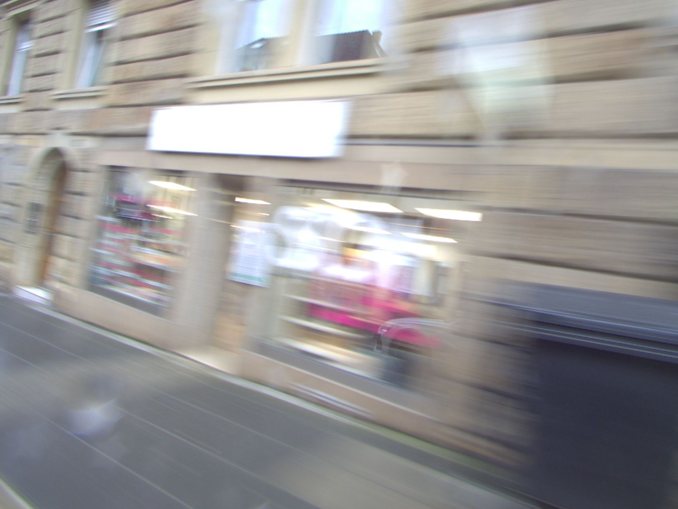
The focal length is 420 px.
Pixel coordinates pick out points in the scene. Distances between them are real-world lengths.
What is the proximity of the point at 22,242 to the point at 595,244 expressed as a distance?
9590 millimetres

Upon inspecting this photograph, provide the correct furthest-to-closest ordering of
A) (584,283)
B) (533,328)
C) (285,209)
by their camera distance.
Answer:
(285,209) > (584,283) > (533,328)

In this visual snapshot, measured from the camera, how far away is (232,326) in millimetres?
7921

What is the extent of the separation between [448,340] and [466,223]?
0.99 metres

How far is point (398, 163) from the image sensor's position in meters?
4.07

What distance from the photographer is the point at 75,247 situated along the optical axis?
6.96 metres

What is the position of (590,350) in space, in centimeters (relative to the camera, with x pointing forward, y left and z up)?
(215, -131, -48)

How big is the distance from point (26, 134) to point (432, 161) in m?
8.53

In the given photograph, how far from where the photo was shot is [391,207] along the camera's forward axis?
17.6 ft

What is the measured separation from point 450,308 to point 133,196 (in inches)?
211

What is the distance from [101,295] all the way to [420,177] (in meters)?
5.25

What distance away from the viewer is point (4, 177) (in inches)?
340

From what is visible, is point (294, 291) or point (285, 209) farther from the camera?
point (294, 291)

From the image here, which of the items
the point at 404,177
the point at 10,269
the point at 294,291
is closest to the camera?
the point at 404,177

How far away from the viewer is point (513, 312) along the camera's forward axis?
7.74 ft

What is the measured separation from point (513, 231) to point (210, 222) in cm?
385

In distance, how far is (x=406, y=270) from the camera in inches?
155

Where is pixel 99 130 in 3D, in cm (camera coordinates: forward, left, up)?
(700, 394, 196)

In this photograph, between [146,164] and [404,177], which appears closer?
[404,177]

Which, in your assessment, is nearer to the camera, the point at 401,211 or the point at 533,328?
the point at 533,328

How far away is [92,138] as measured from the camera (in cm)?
719

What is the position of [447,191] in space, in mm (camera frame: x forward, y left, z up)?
(3774, -983, 546)

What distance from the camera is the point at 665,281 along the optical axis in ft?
9.58
